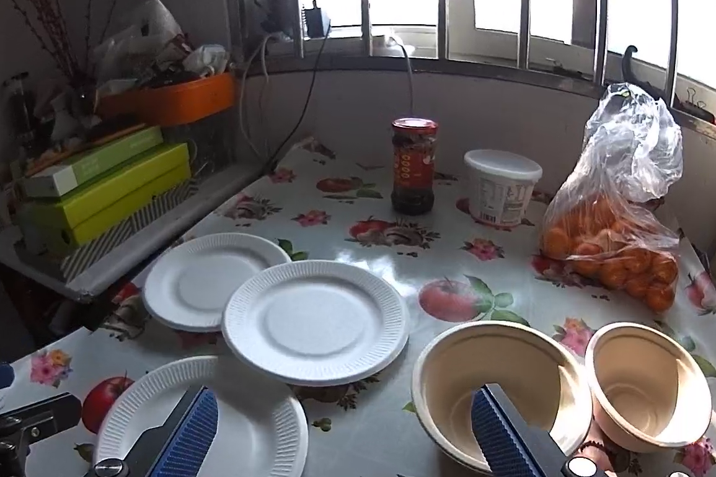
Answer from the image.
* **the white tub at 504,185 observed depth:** 19 inches
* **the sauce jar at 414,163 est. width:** 2 inches
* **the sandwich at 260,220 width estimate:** not in the image
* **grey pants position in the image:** not in view
